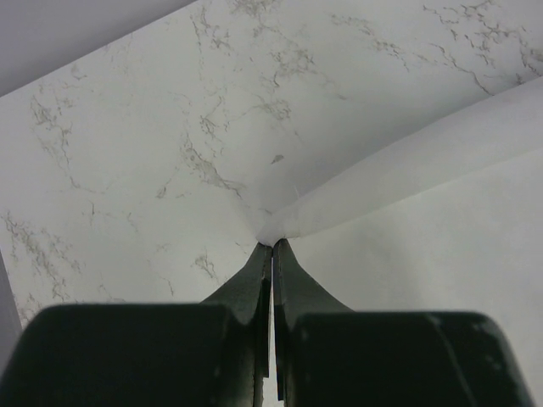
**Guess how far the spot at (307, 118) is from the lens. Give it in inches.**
In this image, the depth of the spot at (307, 118) is roughly 11.4in.

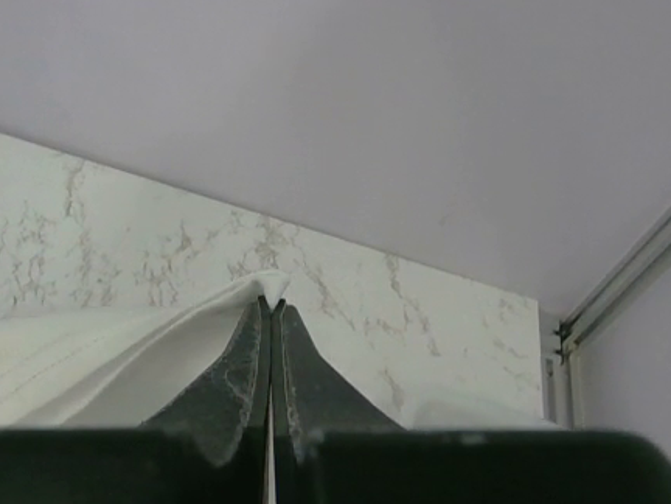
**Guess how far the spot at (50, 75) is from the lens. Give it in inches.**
In this image, the depth of the spot at (50, 75) is roughly 27.3in.

